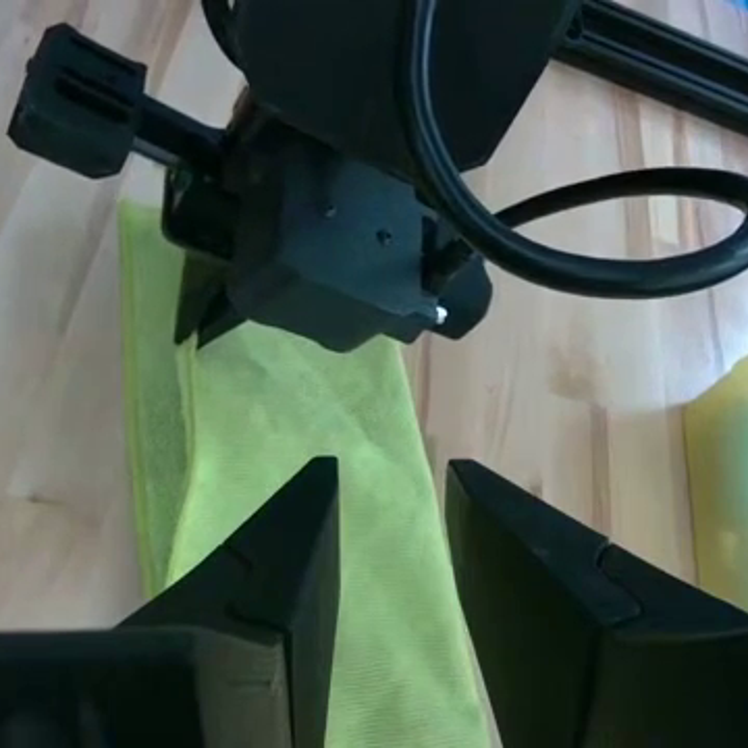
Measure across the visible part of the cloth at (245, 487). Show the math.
True size ≈ 14.7 cm
Edge pixels: (137, 511), (423, 450)
Apparent size = √((423 - 137)² + (511 - 450)²) = 292 px
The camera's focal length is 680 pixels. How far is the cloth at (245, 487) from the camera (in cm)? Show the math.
Distance = focal length × true size / apparent size = 680 × 14.7 / 292 = 34.2 cm
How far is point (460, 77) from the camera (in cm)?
13.1
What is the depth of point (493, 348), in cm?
40.3
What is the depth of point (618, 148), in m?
0.517
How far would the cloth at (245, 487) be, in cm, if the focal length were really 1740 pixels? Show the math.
Distance = focal length × true size / apparent size = 1740 × 14.7 / 292 = 87.6 cm
